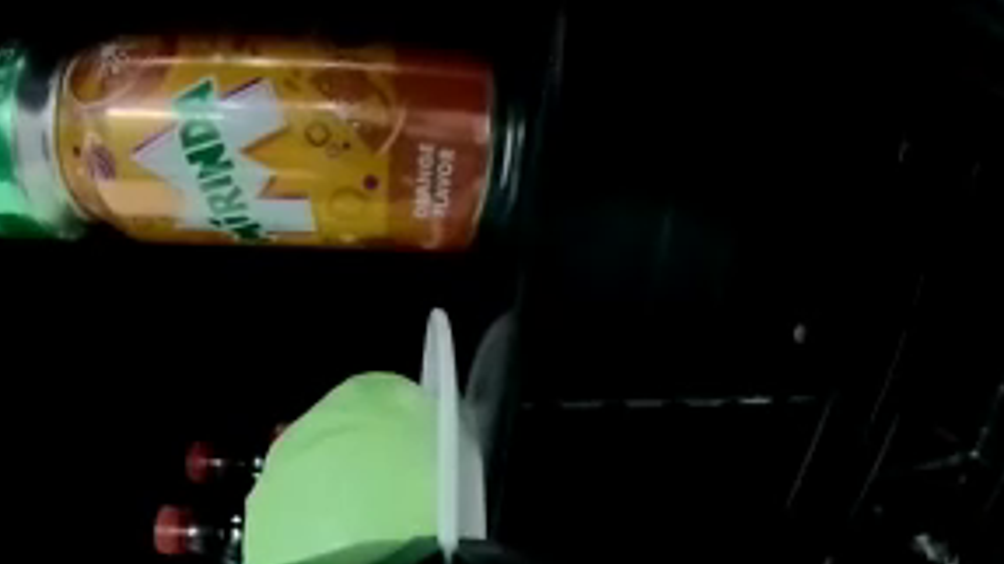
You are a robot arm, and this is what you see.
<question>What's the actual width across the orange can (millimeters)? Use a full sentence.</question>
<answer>From the image, the width of the orange can is estimated at 46mm.</answer>
